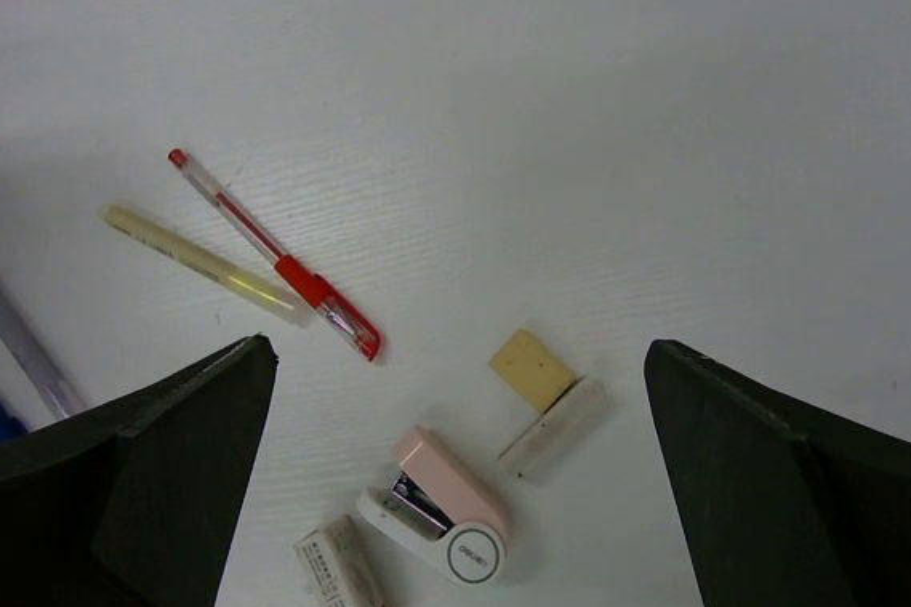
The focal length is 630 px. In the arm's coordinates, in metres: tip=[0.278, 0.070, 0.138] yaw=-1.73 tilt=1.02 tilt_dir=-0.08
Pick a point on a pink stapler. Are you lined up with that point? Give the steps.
Pink stapler: at (437, 511)
Where the gripper would land if lowered straight down: (495, 357)
Offset right in the image ≈ -0.024 m
Offset up in the image ≈ -0.063 m
Image right, in the arm's axes = (cos(yaw), sin(yaw)) = (cos(-1.73), sin(-1.73)) = (-0.159, -0.987)
Image up, in the arm's axes = (-sin(yaw), cos(yaw)) = (0.987, -0.159)
Move = offset right × image right + offset up × image up = -0.024 × (-0.159, -0.987) + (-0.063) × (0.987, -0.159) = (-0.058, 0.034) m
New position = tip + move = (0.278, 0.070) + (-0.058, 0.034) = (0.220, 0.104) m
Distance to move = √((-0.058)² + 0.034²) = 0.067 m
Lined up (within 0.02 m)? 0.067 ≥ 0.02, so no
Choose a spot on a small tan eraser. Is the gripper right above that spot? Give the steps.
Small tan eraser: at (522, 362)
Where the gripper would land if lowered straight down: (495, 357)
Offset right in the image ≈ 0.011 m
Offset up in the image ≈ -0.002 m
Image right, in the arm's axes = (cos(yaw), sin(yaw)) = (cos(-1.73), sin(-1.73)) = (-0.159, -0.987)
Image up, in the arm's axes = (-sin(yaw), cos(yaw)) = (0.987, -0.159)
Move = offset right × image right + offset up × image up = 0.011 × (-0.159, -0.987) + (-0.002) × (0.987, -0.159) = (-0.004, -0.011) m
New position = tip + move = (0.278, 0.070) + (-0.004, -0.011) = (0.274, 0.059) m
Distance to move = √((-0.004)² + (-0.011)²) = 0.012 m
Lined up (within 0.02 m)? 0.012 < 0.02, so yes
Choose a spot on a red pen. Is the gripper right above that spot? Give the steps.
Red pen: at (309, 284)
Where the gripper would land if lowered straight down: (495, 357)
Offset right in the image ≈ -0.086 m
Offset up in the image ≈ 0.034 m
Image right, in the arm's axes = (cos(yaw), sin(yaw)) = (cos(-1.73), sin(-1.73)) = (-0.159, -0.987)
Image up, in the arm's axes = (-sin(yaw), cos(yaw)) = (0.987, -0.159)
Move = offset right × image right + offset up × image up = -0.086 × (-0.159, -0.987) + 0.034 × (0.987, -0.159) = (0.047, 0.079) m
New position = tip + move = (0.278, 0.070) + (0.047, 0.079) = (0.325, 0.149) m
Distance to move = √(0.047² + 0.079²) = 0.092 m
Lined up (within 0.02 m)? 0.092 ≥ 0.02, so no
